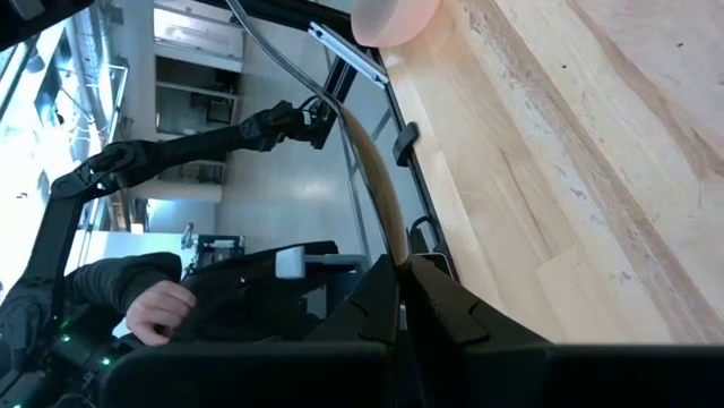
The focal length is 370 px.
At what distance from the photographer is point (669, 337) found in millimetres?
215

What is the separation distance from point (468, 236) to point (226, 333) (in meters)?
1.145

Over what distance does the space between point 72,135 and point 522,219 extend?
19.082 ft

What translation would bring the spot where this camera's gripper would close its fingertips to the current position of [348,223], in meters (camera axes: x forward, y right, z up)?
(2.742, -0.123, -0.113)

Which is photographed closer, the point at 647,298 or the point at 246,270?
the point at 647,298

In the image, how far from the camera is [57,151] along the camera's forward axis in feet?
14.549

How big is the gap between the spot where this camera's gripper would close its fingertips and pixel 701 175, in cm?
21.0

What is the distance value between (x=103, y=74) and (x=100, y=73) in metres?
0.044

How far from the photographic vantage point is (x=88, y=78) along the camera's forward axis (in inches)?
181.14

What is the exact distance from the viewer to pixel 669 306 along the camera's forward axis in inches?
8.49

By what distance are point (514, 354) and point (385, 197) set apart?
68 millimetres

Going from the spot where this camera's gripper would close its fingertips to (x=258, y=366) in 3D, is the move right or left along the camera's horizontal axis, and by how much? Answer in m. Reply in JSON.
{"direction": "left", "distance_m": 0.021}

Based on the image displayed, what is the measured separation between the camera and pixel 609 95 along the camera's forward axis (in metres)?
0.255

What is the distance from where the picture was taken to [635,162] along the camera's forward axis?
0.237 m

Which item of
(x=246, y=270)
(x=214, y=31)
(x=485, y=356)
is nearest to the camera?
(x=485, y=356)

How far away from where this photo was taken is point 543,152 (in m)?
0.301

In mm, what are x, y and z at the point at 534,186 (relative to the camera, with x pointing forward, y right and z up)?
(307, 145, 17)

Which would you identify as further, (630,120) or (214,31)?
(214,31)

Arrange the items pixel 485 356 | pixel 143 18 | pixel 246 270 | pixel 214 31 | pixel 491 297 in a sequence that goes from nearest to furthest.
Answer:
pixel 485 356
pixel 491 297
pixel 246 270
pixel 143 18
pixel 214 31

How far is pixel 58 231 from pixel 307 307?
117.0 cm

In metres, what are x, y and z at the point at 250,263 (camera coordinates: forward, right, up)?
(1.371, -0.424, -0.213)

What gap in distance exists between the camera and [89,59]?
4.559 meters

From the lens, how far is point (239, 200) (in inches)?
225.08

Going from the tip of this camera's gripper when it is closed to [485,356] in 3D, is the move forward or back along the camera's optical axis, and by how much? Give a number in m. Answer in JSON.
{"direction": "back", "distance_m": 0.058}

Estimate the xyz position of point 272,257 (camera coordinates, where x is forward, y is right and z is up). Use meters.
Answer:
(1.397, -0.350, -0.195)

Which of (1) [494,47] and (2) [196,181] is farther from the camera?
(2) [196,181]

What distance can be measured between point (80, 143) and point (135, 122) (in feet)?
2.288
